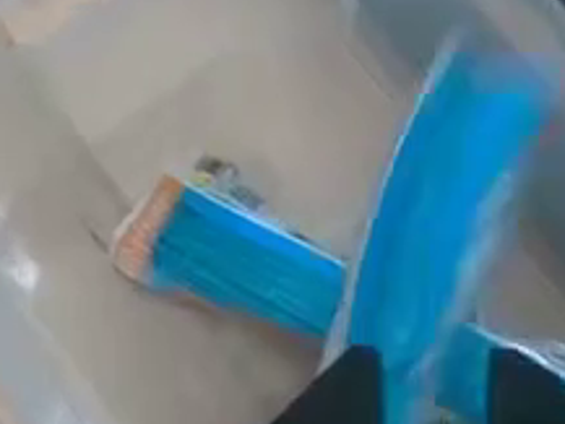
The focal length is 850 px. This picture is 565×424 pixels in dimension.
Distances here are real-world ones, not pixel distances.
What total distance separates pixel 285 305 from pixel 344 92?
7.8 centimetres

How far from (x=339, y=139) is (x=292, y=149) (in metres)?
0.014

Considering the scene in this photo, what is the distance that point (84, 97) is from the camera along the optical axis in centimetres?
25.4

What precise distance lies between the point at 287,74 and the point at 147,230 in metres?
0.068

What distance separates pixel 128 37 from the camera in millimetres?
261

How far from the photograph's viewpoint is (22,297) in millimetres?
236

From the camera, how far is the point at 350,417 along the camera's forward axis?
8.2 cm

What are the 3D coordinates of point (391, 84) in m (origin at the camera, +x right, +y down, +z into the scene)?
(0.034, -0.039, 0.258)

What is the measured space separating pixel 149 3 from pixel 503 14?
0.374 ft

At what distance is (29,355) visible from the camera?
23.1 centimetres

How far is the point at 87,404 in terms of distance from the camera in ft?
0.748

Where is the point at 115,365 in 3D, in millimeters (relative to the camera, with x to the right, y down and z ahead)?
(-44, 42, 231)

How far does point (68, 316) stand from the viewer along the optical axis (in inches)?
9.24

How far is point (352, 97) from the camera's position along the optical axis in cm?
25.7

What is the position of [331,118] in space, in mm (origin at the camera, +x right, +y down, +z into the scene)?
(16, -28, 255)

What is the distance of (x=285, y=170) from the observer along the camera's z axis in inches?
9.84

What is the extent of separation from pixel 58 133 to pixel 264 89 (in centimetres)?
6.1
